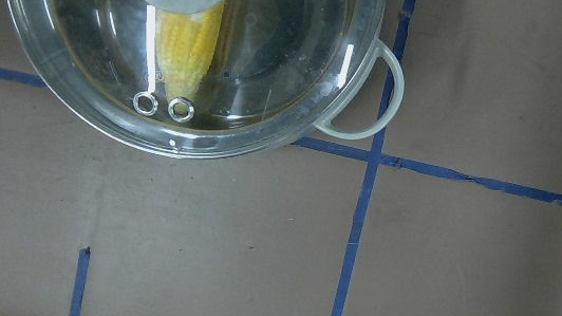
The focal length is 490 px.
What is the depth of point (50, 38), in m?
0.32
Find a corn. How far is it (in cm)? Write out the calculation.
Pixel: (186, 39)
Edges: (156, 49), (213, 52)
Span in the image = sqrt((213 - 156)^2 + (52 - 49)^2) = 57 px
Physical span ≈ 4.1 cm
Distance from the camera = focal length * physical span / span in the image = 490 * 4.1 / 57 = 35.2 cm
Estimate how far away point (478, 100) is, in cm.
44.7
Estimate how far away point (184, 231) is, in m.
0.46
